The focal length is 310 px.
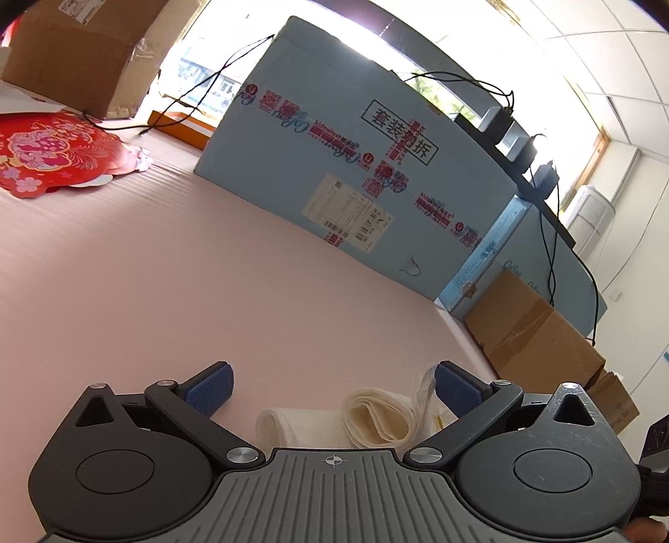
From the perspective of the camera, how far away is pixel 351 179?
0.456 metres

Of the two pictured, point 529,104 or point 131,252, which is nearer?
point 131,252

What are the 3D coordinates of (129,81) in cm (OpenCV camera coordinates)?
(-37.0, -37.2, 37.5)

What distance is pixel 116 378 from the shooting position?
0.116 metres

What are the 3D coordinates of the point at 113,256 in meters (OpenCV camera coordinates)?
(-0.155, -0.023, 0.177)

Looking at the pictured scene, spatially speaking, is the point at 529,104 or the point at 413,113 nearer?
the point at 413,113

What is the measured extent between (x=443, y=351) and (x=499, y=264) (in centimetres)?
27.4

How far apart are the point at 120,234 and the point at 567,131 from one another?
407.5 cm

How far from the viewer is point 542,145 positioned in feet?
1.913

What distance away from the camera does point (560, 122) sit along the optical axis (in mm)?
2501

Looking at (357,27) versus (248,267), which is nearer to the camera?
(248,267)

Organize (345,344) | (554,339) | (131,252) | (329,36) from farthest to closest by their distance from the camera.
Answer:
(554,339)
(329,36)
(345,344)
(131,252)

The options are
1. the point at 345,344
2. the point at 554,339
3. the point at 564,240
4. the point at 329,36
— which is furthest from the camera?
the point at 564,240

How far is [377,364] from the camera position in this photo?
0.911ft

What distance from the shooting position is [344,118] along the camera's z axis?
1.341ft

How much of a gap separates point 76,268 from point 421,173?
0.470 meters

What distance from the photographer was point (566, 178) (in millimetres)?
2204

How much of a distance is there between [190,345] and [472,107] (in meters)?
4.141

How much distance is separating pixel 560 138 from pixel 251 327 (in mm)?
4038

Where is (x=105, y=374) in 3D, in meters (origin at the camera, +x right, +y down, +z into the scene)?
(-0.107, 0.040, 0.113)

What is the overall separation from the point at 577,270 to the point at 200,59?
328.8 cm

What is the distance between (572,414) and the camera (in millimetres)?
69

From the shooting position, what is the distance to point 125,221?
0.707 feet
